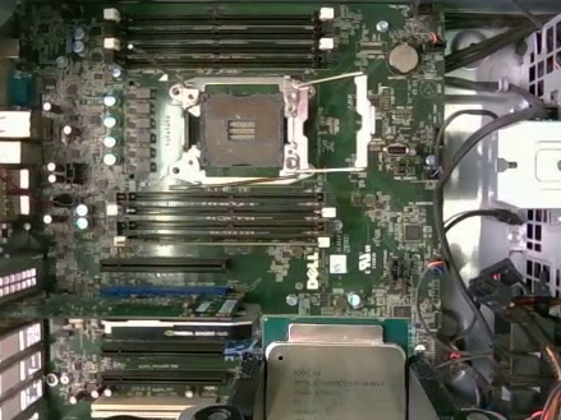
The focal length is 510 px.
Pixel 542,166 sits 272 mm from the camera.
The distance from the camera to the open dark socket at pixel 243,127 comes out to 360 mm.
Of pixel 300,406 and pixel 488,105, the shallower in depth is pixel 300,406.
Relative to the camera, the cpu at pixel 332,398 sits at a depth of 153 mm.
